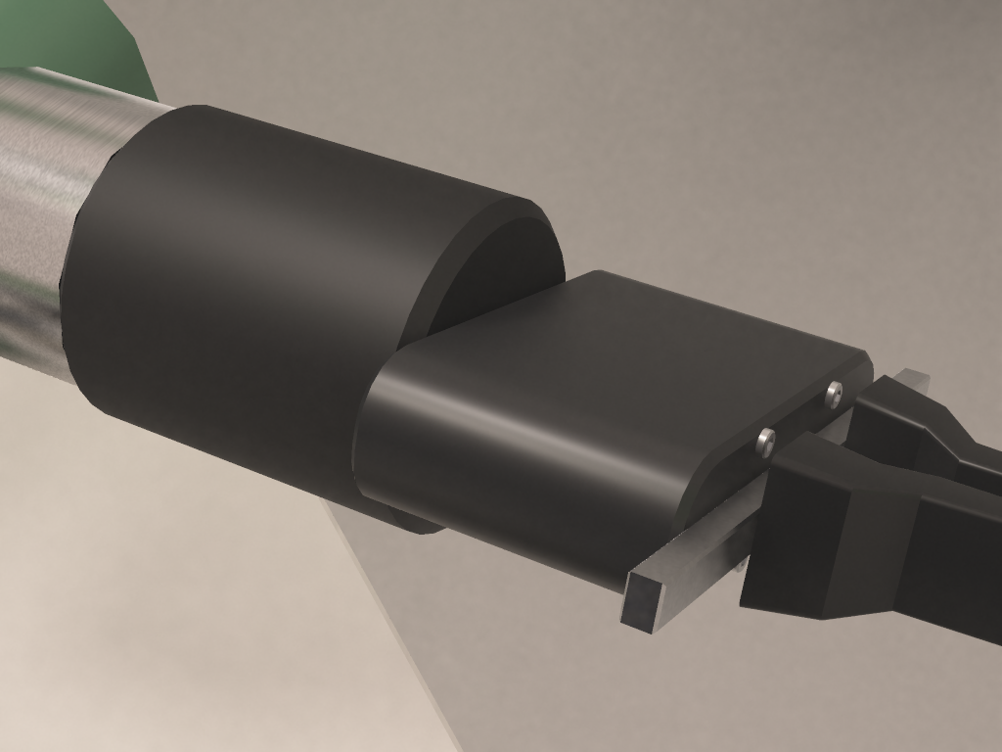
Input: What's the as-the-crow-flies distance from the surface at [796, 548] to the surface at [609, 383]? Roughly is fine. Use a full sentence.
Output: In the real scene, the surface at [796, 548] and the surface at [609, 383] are separated by 41 millimetres, point to point.
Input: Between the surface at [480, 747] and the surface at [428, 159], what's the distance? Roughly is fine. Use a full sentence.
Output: Between the surface at [480, 747] and the surface at [428, 159], the distance is 672 millimetres.
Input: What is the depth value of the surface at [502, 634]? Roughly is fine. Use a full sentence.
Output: Along the camera's viewing axis, the surface at [502, 634] is 1385 millimetres out.
